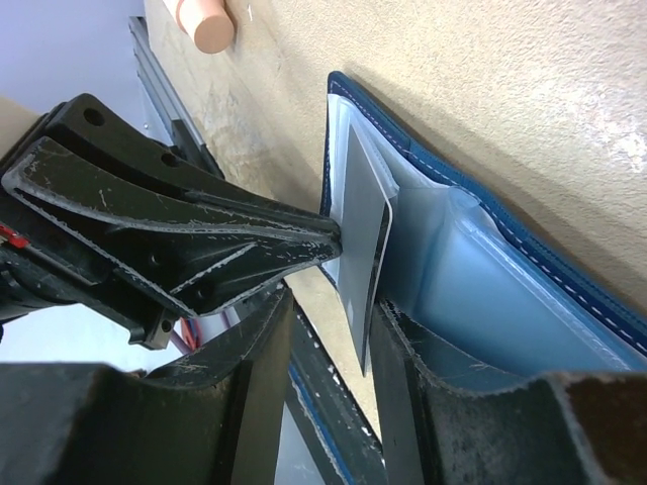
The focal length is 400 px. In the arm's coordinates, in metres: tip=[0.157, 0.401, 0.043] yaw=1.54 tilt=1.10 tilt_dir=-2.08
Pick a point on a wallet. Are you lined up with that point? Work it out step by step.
Wallet: pixel (501, 312)
Going straight down, the gripper lands at: (359, 286)
Offset right in the image: about 0.058 m
Offset up in the image: about 0.021 m (measured in the arm's xy plane; from this camera angle, the point appears below the landing spot)
Image right, in the arm's axes = (cos(yaw), sin(yaw)) = (cos(1.54), sin(1.54)) = (0.031, 1.000)
Image up, in the arm's axes = (-sin(yaw), cos(yaw)) = (-1.000, 0.031)
Move = offset right * image right + offset up * image up = 0.058 * (0.031, 1.000) + 0.021 * (-1.000, 0.031) = (-0.019, 0.059) m
Target = tip + move = (0.157, 0.401) + (-0.019, 0.059) = (0.138, 0.460) m
Length of the move = sqrt((-0.019)^2 + 0.059^2) = 0.062 m
Lined up (within 0.02 m)? 0.062 >= 0.02, so no
